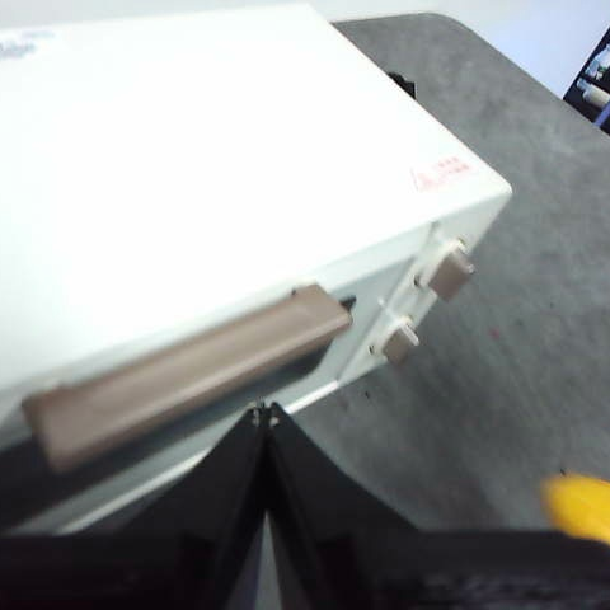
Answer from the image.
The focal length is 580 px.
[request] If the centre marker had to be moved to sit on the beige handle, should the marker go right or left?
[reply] left
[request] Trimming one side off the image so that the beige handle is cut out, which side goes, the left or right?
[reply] left
